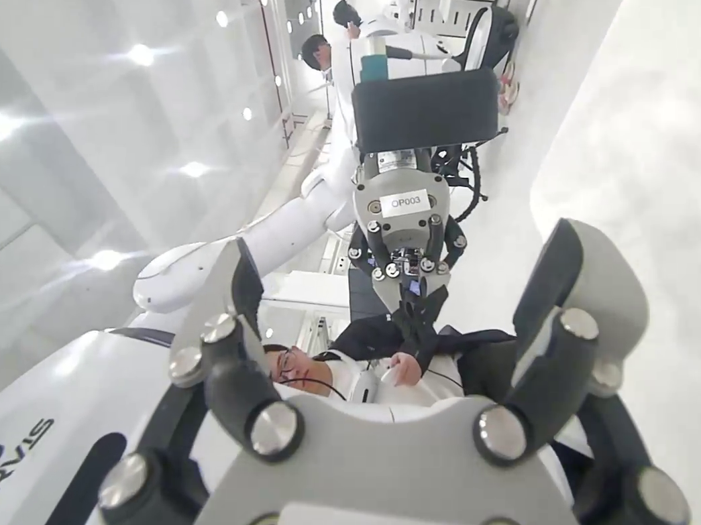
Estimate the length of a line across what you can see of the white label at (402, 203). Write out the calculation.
Actual span ≈ 3.5 cm
Opposite edges: (381, 207), (428, 199)
Apparent span = √((428 - 381)² + (207 - 199)²) = 48 px
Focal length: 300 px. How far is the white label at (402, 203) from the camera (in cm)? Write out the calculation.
Distance from the camera = focal length · actual span / apparent span = 300 · 3.5 / 48 = 21.9 cm
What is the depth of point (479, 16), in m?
2.631
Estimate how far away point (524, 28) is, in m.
2.399
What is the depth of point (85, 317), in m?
3.645
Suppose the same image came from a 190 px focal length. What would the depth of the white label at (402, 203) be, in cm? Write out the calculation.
Distance from the camera = focal length · actual span / apparent span = 190 · 3.5 / 48 = 13.9 cm
